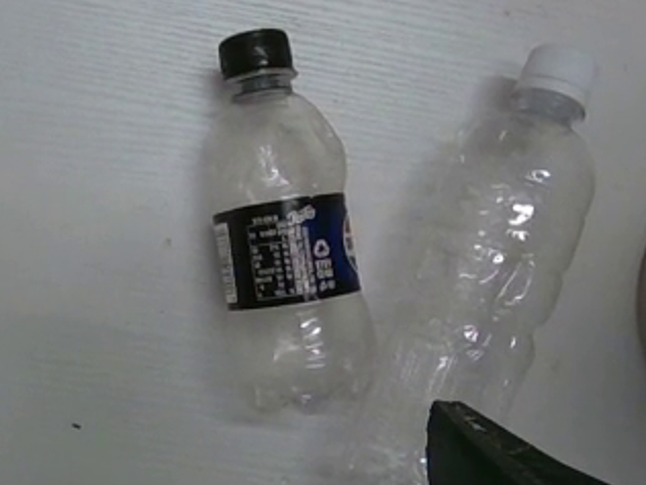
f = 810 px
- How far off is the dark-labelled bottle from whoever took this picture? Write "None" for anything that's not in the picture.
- Around 12.4 inches.
